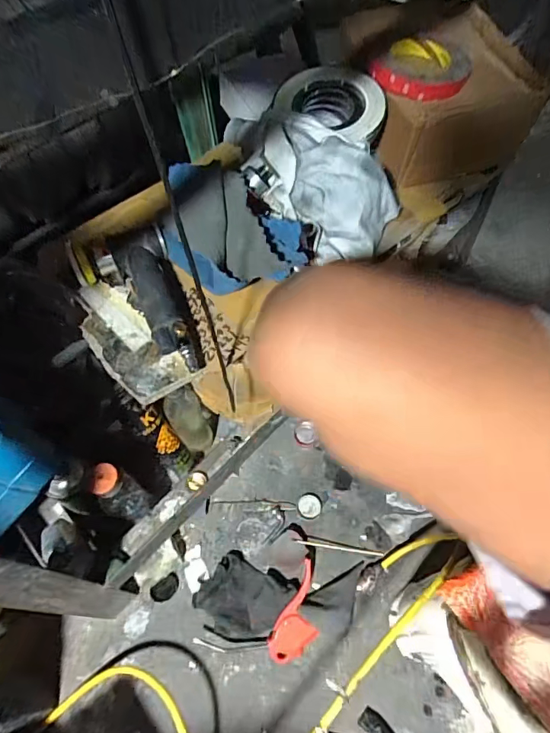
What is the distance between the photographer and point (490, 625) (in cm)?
37.7

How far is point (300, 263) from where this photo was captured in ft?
1.442

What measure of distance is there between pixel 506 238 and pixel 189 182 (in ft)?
2.574

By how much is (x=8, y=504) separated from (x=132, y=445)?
271 mm

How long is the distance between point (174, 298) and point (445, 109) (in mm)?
382

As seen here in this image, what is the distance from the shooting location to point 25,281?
895 mm

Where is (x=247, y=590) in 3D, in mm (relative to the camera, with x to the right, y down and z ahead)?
(-39, 325, 625)

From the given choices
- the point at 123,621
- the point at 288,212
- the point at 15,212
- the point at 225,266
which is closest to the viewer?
the point at 225,266

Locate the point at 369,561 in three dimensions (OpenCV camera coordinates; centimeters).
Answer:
(14.2, 29.5, 65.1)

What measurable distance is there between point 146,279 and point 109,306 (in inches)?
2.44

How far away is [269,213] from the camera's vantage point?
502 mm

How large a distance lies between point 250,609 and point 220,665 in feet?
0.265

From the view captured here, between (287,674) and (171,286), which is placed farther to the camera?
(287,674)

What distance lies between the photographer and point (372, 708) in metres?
0.559

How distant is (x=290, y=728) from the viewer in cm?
56.3

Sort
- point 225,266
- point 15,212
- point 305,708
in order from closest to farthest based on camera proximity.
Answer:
point 225,266 < point 305,708 < point 15,212

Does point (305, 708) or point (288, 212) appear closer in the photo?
point (288, 212)

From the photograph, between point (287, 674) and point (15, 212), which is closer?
point (287, 674)

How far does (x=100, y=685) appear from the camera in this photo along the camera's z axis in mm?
585

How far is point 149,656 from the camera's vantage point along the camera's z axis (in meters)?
0.607

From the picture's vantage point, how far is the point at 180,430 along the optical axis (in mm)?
729

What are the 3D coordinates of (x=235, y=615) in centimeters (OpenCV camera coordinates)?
(-5.5, 35.0, 60.7)

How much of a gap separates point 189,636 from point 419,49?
2.771ft
